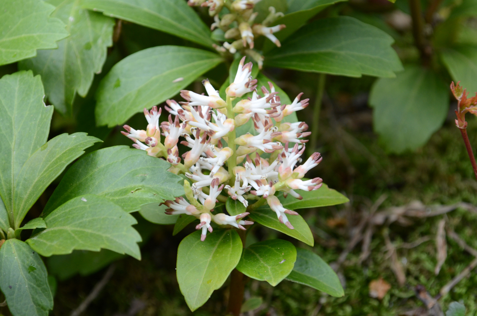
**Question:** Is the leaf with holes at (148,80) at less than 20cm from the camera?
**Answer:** Yes

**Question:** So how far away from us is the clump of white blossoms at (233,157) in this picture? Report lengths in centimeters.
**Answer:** About 13.3cm

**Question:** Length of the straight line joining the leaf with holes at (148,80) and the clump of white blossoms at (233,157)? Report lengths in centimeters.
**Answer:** About 4.4cm

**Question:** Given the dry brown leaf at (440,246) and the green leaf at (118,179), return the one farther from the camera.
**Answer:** The dry brown leaf

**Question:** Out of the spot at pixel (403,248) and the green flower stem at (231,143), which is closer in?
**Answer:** The green flower stem at (231,143)

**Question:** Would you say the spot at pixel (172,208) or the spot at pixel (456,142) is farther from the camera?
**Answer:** The spot at pixel (456,142)

